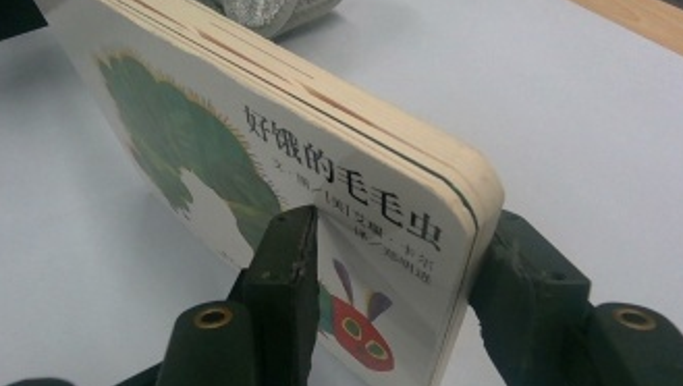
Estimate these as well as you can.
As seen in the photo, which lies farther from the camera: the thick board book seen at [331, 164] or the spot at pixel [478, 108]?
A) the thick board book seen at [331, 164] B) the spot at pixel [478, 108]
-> B) the spot at pixel [478, 108]
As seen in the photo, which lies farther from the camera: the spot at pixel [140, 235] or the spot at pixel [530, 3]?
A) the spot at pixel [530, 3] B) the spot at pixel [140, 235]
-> A) the spot at pixel [530, 3]
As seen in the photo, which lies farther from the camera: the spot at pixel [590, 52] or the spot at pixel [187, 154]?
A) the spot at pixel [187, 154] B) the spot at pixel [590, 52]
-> B) the spot at pixel [590, 52]
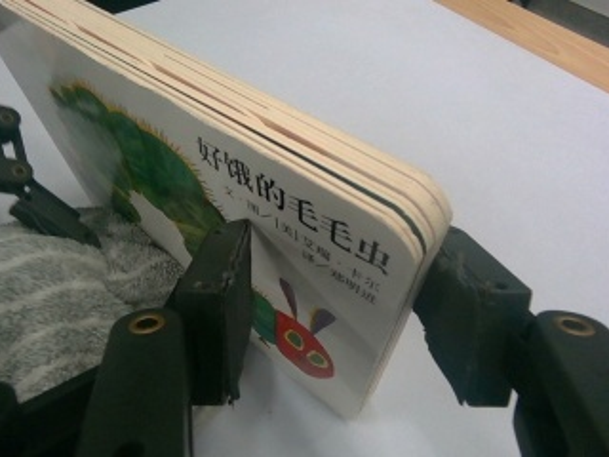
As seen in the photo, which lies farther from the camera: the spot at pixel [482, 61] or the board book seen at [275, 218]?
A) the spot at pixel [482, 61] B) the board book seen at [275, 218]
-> A) the spot at pixel [482, 61]
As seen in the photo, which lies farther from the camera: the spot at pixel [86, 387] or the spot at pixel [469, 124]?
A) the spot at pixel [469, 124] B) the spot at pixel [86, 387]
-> A) the spot at pixel [469, 124]
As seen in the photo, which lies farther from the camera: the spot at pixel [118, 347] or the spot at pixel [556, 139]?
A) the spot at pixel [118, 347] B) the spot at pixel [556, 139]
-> B) the spot at pixel [556, 139]
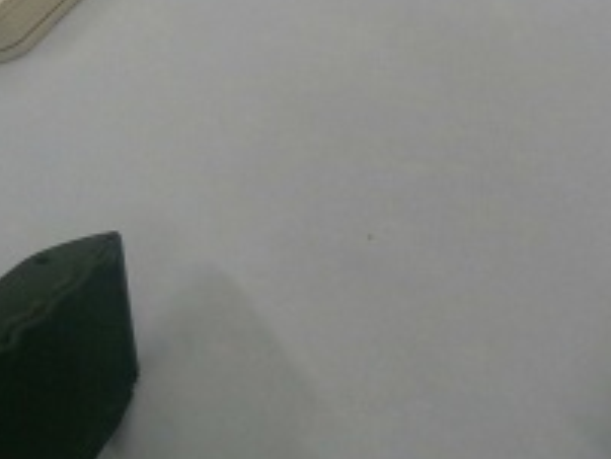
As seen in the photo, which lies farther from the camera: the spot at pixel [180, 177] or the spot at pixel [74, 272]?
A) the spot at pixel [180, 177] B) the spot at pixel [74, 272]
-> A) the spot at pixel [180, 177]
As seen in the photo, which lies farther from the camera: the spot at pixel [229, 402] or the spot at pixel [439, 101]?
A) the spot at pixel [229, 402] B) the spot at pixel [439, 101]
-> B) the spot at pixel [439, 101]
